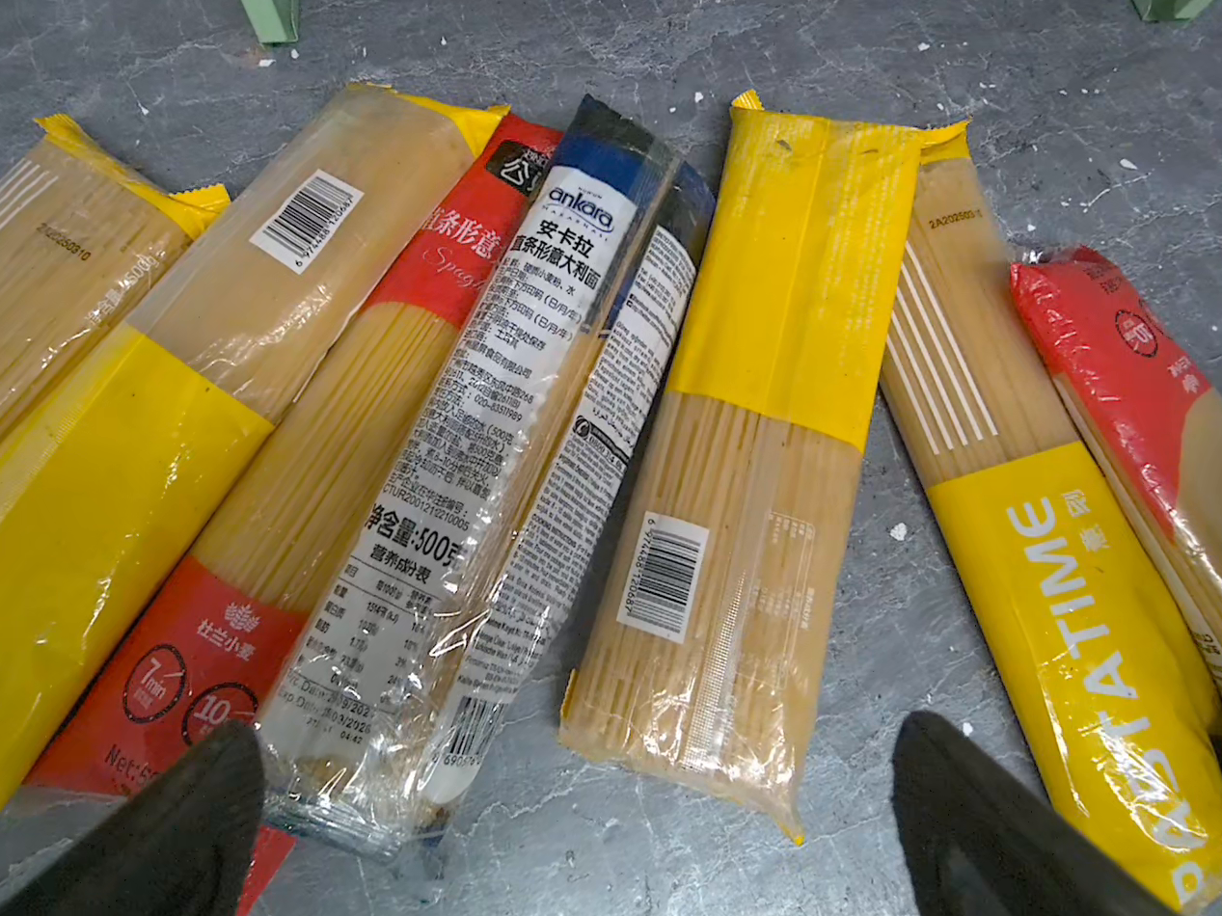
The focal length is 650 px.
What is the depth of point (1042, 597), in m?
0.24
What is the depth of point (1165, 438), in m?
0.25
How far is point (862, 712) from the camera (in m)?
0.25
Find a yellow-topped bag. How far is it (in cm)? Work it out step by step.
Position in the image: (37, 562)
Endpoints: (59, 388), (217, 503)
Apparent size = sqrt((217 - 59)^2 + (503 - 388)^2) = 195 px
True size ≈ 6.6 cm
Distance from the camera = focal length * true size / apparent size = 650 * 6.6 / 195 = 22.0 cm
